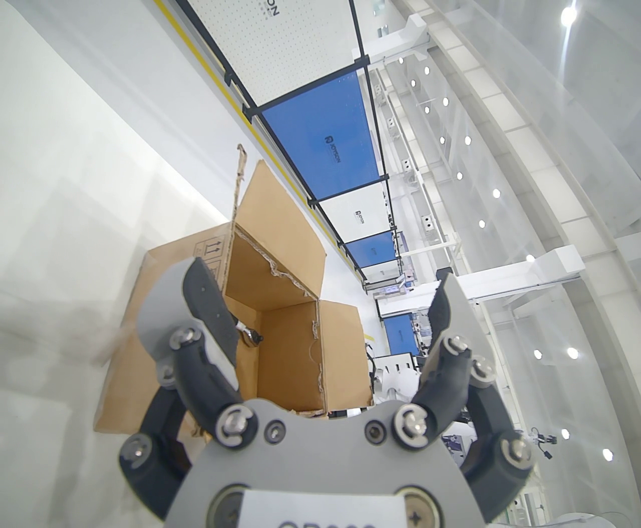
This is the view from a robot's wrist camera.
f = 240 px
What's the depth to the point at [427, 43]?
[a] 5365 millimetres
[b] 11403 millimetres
a
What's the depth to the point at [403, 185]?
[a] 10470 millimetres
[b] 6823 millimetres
b
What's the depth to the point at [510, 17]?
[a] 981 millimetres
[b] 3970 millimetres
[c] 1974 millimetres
b
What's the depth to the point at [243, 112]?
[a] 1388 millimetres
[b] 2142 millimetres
b
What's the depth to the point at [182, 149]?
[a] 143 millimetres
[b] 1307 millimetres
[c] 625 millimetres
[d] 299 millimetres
b
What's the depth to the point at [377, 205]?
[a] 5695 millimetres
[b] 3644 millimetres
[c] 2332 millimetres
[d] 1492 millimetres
b
